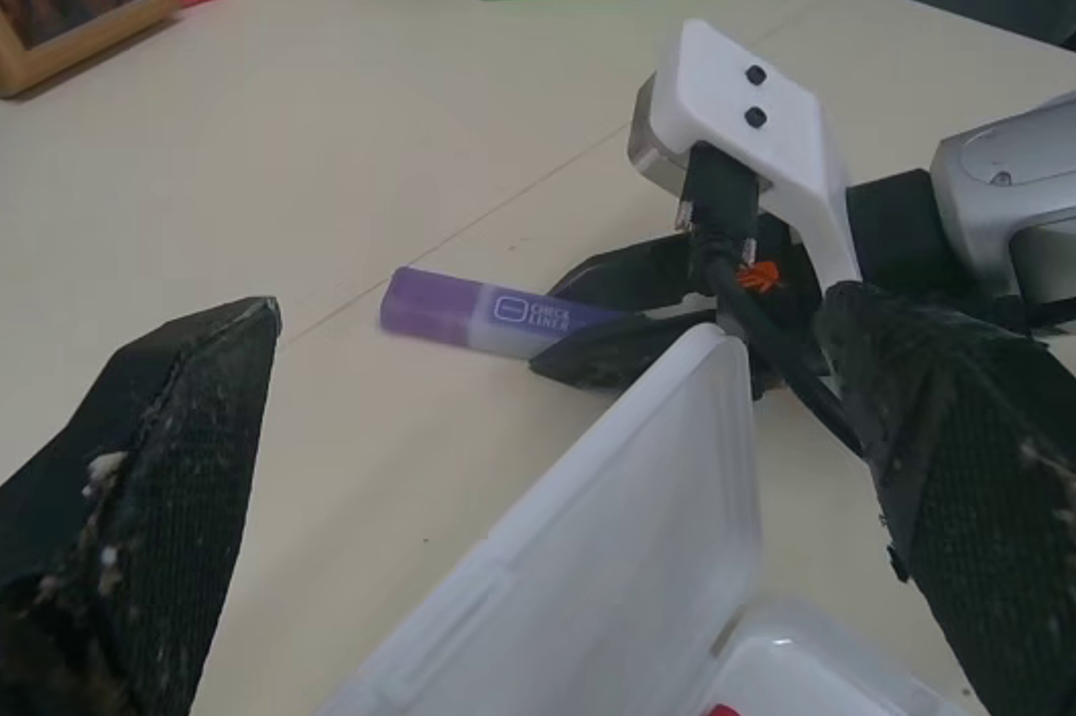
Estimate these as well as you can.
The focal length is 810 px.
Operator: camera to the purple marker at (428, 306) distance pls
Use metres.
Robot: 0.300 metres or so.
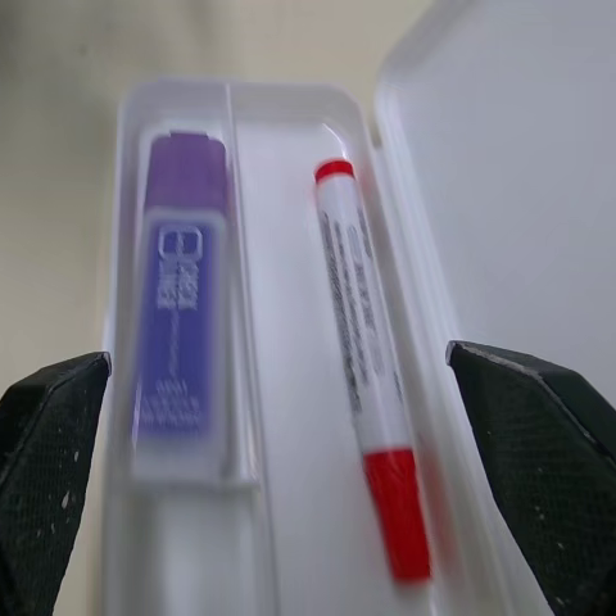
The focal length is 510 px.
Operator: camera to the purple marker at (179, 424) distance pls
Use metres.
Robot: 0.130 metres or so.
